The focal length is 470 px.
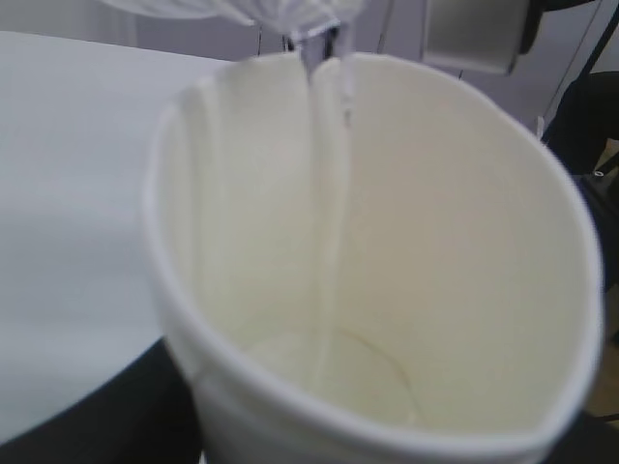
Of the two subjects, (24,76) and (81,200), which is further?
(24,76)

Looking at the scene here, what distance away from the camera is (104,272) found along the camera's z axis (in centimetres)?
23.9

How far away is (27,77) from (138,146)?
132 mm

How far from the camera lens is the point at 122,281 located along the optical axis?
0.235 m

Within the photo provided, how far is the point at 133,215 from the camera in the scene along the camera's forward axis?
27.5cm

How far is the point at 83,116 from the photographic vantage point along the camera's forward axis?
0.348m

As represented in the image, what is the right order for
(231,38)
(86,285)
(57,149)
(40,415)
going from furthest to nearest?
(231,38) > (57,149) > (86,285) > (40,415)

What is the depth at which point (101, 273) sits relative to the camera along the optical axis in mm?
238

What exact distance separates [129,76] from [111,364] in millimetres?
285

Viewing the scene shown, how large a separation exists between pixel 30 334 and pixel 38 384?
0.085ft

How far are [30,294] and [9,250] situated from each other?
0.111 feet

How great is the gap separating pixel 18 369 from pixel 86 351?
2.5cm

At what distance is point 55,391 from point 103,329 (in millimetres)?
32

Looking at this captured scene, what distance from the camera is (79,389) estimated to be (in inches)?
7.48

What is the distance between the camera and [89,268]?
0.239 metres

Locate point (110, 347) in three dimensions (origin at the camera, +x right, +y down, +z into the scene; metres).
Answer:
(-0.085, 0.056, 0.206)

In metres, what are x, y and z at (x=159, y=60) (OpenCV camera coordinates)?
(-0.140, -0.145, 0.444)

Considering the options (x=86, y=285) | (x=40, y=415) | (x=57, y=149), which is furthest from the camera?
(x=57, y=149)

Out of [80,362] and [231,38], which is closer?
[80,362]

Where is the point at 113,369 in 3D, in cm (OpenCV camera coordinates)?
(-8.1, 6.3, 19.8)

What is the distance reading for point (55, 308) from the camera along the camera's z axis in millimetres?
217

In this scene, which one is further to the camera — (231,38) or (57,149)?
(231,38)

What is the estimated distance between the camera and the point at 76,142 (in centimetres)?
32.1
